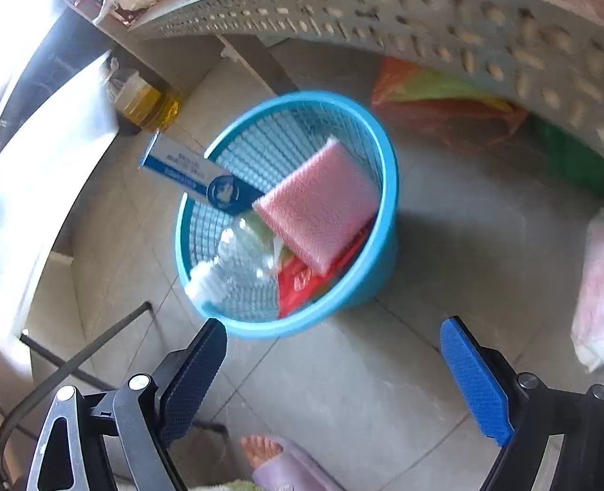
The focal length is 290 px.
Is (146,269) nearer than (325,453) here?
No

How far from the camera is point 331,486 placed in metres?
0.33

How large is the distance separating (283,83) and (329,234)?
304 millimetres

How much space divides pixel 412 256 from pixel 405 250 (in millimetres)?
14

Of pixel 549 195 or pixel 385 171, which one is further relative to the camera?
pixel 549 195

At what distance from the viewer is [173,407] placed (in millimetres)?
68

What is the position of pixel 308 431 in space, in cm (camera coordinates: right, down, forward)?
(0.3, 30.2, 40.0)

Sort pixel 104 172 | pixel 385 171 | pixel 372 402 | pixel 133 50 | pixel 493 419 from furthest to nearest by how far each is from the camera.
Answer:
pixel 104 172
pixel 133 50
pixel 372 402
pixel 385 171
pixel 493 419

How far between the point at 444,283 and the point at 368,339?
13.6 centimetres

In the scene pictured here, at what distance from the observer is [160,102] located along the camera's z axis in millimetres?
819

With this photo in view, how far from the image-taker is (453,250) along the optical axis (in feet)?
1.20

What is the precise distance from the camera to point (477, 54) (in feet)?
0.24

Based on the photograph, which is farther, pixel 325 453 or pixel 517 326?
pixel 325 453

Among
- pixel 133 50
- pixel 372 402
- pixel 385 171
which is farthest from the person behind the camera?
pixel 133 50

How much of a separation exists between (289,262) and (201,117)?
690mm

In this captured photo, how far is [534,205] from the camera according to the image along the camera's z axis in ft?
1.02

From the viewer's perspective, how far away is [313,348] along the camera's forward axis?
1.420 ft

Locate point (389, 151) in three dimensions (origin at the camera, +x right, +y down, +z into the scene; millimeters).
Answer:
(75, -82, 232)

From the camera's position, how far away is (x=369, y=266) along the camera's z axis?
0.22 metres

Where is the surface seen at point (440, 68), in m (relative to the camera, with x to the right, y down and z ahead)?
(0.057, -0.076, 0.096)

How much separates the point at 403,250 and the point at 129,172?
3.264ft

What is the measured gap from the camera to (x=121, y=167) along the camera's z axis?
983mm

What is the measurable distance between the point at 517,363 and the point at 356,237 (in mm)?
289
